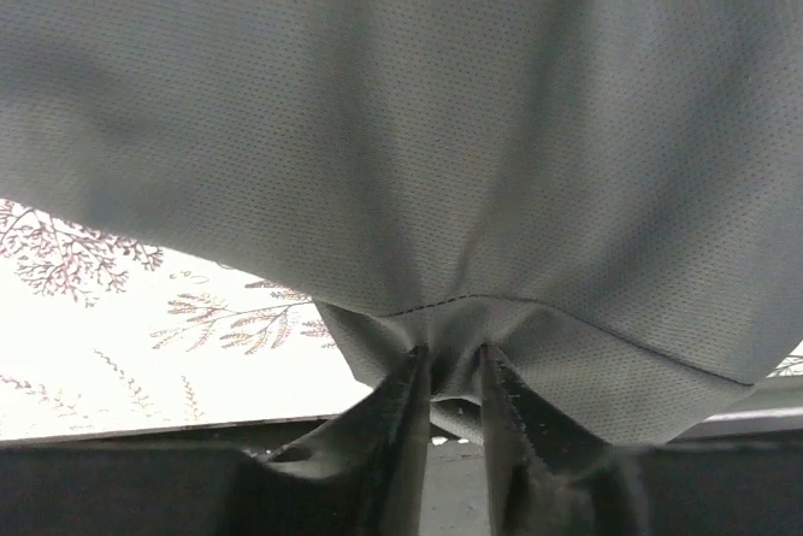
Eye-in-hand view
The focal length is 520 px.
Query: How far off is the hem @ [454, 337] from whoever took this picture? Reply in plain English.
Result: Around 14.2 cm.
